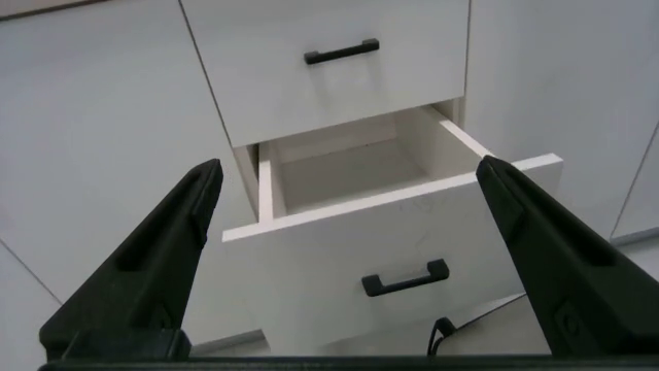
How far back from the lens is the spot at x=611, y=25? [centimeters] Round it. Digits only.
52
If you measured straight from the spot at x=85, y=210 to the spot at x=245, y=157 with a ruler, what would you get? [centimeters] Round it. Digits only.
26
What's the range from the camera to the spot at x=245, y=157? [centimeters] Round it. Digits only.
52
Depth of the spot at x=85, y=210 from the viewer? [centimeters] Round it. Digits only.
51
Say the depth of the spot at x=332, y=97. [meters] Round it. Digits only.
0.49
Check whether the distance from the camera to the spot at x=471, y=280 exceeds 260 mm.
yes
